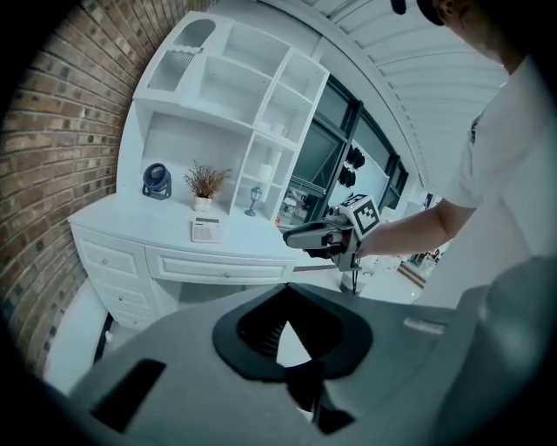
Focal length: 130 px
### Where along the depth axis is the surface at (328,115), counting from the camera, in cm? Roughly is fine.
138 centimetres

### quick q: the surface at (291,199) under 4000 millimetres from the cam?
yes

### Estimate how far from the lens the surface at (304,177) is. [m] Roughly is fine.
1.65 metres

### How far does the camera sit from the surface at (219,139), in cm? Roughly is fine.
77 centimetres

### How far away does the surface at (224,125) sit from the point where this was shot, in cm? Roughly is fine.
66 centimetres

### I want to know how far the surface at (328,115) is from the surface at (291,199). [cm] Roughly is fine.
123 centimetres

